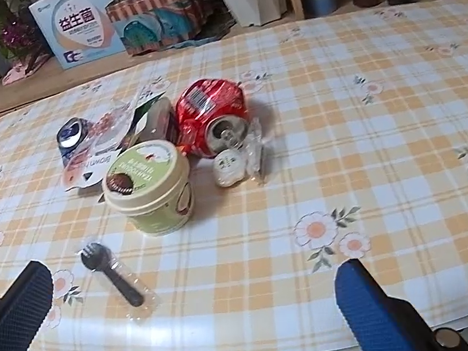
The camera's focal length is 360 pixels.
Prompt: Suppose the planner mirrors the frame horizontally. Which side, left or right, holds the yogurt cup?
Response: right

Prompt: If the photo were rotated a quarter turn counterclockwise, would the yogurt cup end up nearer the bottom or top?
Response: bottom

